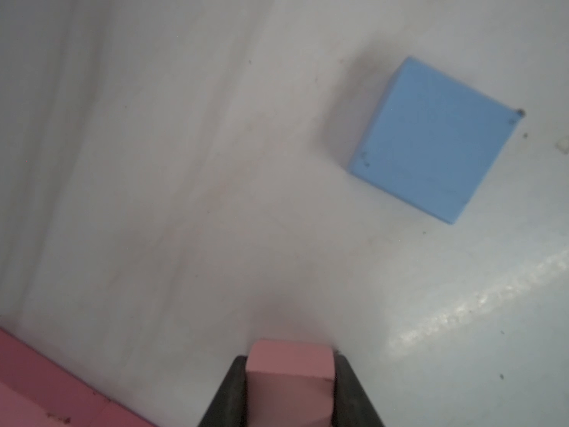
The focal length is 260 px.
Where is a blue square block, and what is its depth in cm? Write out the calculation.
Position in the image: (432, 139)
Edges: (377, 111), (489, 169)
Span in the image = sqrt((489 - 377)**2 + (169 - 111)**2) = 126 px
True span ~ 3.1 cm
Distance from the camera = focal length * true span / span in the image = 260 * 3.1 / 126 = 6.4 cm
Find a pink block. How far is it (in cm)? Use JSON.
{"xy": [290, 391], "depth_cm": 8.4}
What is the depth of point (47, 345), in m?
0.11
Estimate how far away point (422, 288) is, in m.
0.09
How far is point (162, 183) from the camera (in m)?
0.09
